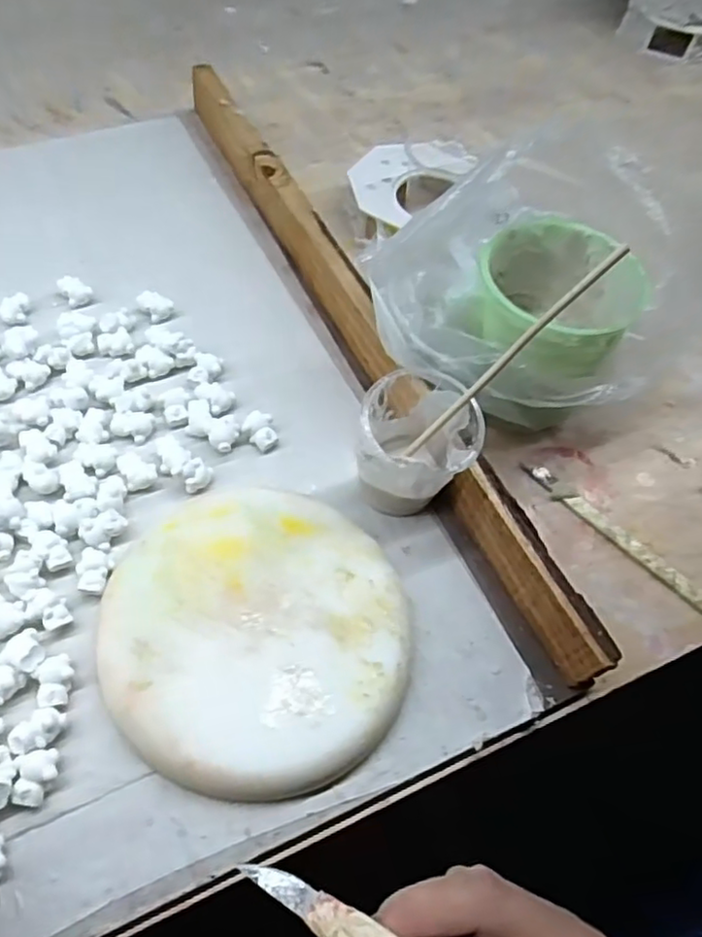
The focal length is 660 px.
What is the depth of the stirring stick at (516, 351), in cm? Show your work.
Edges: (402, 457), (627, 245)
True size ≈ 16.2 cm
Size in pixels = √((627 - 402)² + (457 - 245)²) = 309 px
Distance = focal length × true size / size in pixels = 660 × 16.2 / 309 = 34.6 cm
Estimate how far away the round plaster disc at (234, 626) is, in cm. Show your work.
Edges: (95, 645), (410, 645)
True size ≈ 17.0 cm
Size in pixels = 410 - 95 = 315 px
Distance = focal length × true size / size in pixels = 660 × 17.0 / 315 = 35.6 cm
